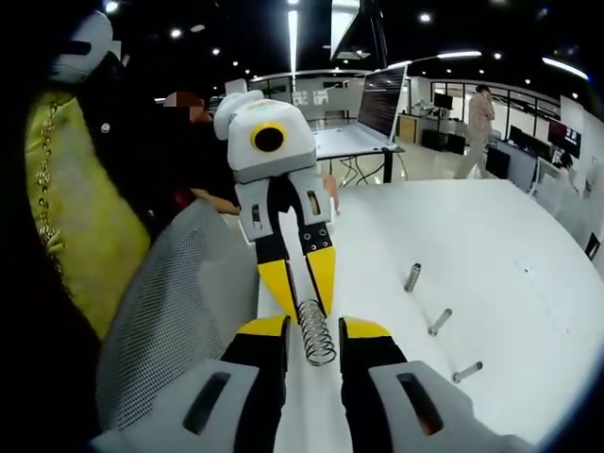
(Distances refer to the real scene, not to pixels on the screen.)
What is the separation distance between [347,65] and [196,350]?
676.2 centimetres

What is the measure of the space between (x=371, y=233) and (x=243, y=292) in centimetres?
29.0

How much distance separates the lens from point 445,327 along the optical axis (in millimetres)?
226

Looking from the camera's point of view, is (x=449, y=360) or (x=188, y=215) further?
(x=188, y=215)

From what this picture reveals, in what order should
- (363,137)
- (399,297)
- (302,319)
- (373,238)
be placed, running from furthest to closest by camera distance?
(363,137)
(373,238)
(399,297)
(302,319)

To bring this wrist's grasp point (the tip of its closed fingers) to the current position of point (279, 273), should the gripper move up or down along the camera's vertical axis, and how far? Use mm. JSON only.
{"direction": "up", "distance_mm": 32}

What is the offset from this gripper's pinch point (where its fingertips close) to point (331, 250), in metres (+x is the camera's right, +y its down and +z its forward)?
(0.011, -0.047, 0.019)

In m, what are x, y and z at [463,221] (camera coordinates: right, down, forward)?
(0.416, -0.026, 0.428)

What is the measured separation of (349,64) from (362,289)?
21.548 feet

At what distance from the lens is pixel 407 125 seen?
13.503ft

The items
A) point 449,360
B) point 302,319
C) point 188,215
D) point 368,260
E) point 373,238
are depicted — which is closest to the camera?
point 302,319

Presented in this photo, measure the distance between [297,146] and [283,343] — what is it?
0.464 feet

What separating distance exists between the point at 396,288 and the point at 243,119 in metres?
0.319

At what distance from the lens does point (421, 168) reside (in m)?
2.887

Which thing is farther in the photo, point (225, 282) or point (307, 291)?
point (307, 291)

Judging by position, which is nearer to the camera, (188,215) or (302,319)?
(302,319)

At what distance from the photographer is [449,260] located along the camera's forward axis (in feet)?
1.083

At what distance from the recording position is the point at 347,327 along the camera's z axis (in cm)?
9.2

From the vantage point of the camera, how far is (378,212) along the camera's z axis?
0.495 m

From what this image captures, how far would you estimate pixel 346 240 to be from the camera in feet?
1.374

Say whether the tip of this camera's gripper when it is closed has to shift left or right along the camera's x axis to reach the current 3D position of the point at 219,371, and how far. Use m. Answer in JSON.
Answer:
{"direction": "left", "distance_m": 0.036}

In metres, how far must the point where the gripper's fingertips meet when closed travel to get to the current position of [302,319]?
0.010

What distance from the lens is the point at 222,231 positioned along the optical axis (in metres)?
0.324

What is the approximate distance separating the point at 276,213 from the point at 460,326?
1.025 ft

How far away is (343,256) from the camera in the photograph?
381mm

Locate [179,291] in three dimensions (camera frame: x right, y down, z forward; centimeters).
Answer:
(-16.8, 7.8, 20.9)

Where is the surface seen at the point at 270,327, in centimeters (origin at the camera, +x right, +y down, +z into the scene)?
(-2.0, 4.9, 9.1)
